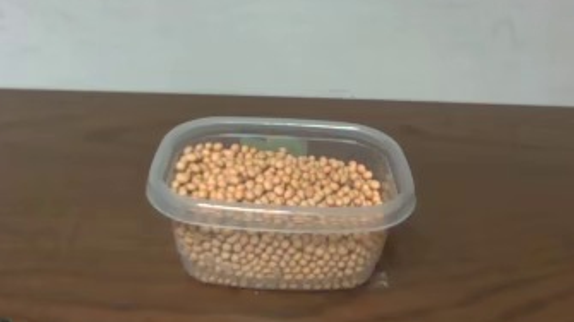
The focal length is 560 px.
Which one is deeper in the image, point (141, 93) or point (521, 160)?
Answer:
point (141, 93)
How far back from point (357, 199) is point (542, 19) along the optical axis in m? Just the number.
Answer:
0.260
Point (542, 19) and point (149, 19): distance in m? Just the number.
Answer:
0.419
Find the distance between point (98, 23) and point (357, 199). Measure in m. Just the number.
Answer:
0.369
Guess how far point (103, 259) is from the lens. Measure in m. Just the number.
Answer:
0.371
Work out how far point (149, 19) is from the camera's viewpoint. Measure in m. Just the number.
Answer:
0.578
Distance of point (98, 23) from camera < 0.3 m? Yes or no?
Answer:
No
